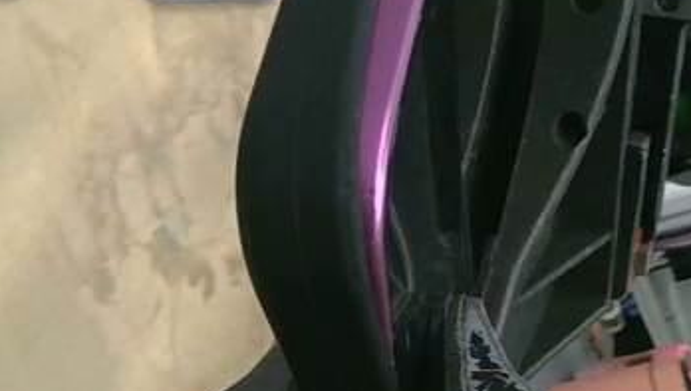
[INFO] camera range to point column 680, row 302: 1476 mm
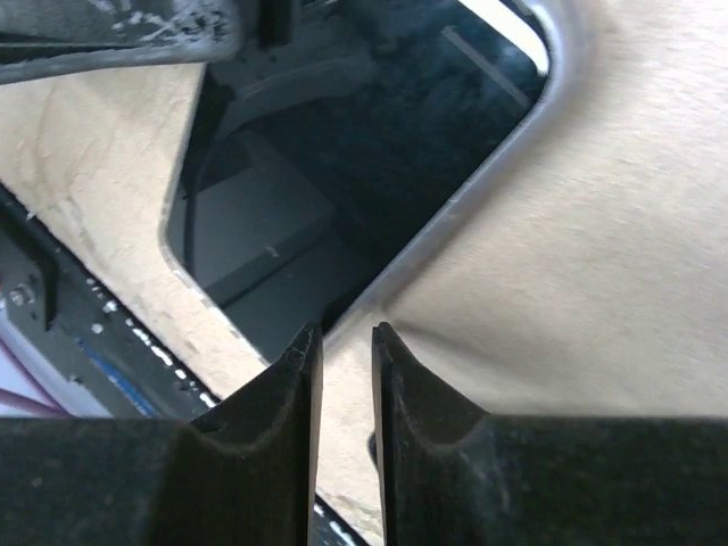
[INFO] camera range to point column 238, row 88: 140 mm
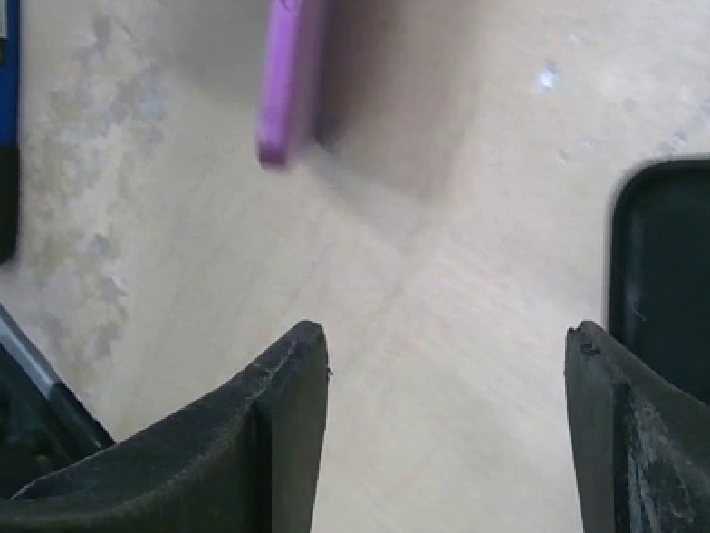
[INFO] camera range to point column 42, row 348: 419 mm
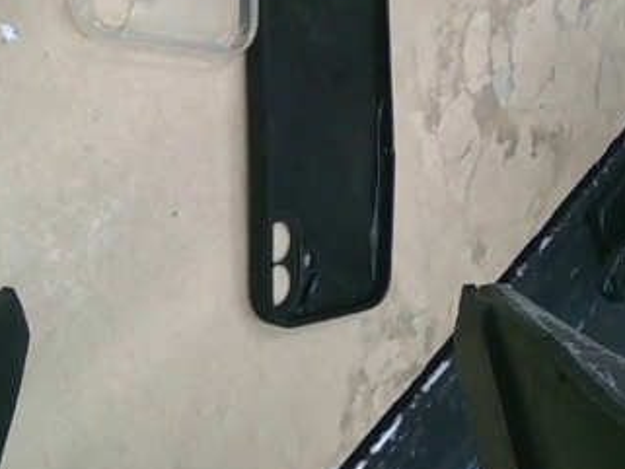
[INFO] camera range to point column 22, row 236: 265 mm
